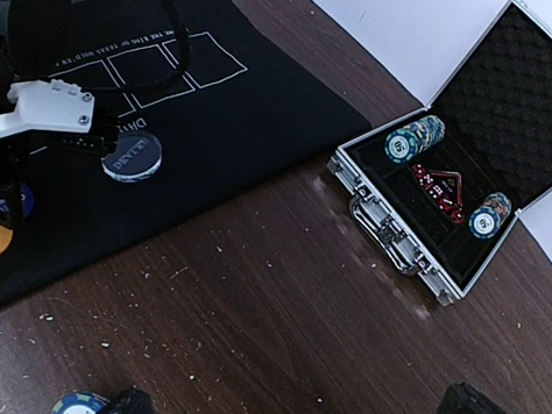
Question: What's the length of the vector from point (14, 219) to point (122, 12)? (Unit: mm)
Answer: approx. 339 mm

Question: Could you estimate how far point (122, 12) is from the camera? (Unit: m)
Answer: approx. 0.468 m

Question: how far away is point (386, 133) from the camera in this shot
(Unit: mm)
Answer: approx. 464 mm

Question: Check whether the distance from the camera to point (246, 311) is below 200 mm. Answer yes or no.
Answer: no

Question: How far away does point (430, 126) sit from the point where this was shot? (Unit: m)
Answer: approx. 0.481 m

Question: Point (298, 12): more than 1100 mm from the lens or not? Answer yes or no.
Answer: no

